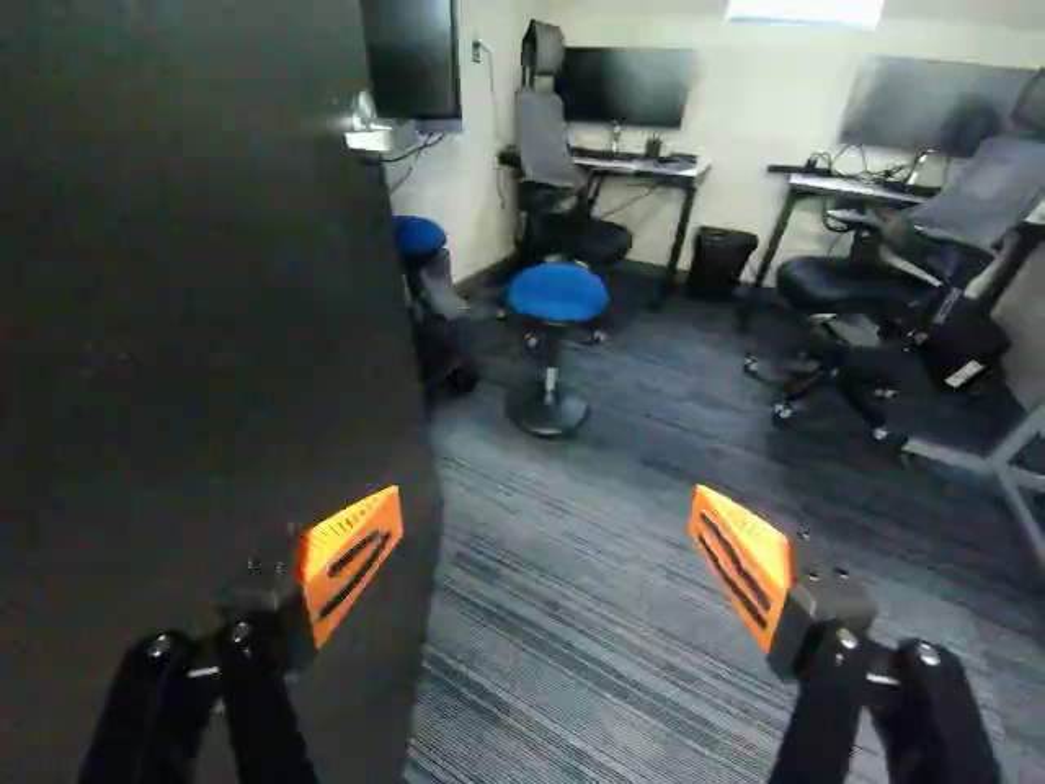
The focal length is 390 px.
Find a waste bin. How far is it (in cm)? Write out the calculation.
Location: (722, 260)
Endpoints: (691, 259), (742, 270)
Span in the image = sqrt((742 - 691)^2 + (270 - 259)^2) = 52 px
Real span: about 32.7 cm
Depth = focal length * real span / span in the image = 390 * 32.7 / 52 = 245.3 cm
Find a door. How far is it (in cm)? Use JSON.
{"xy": [214, 361], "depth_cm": 31.2}
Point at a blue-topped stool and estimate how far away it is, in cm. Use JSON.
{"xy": [555, 293], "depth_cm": 123.2}
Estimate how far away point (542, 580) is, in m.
1.070
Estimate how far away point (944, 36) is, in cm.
167.5
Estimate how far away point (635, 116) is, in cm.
230.9
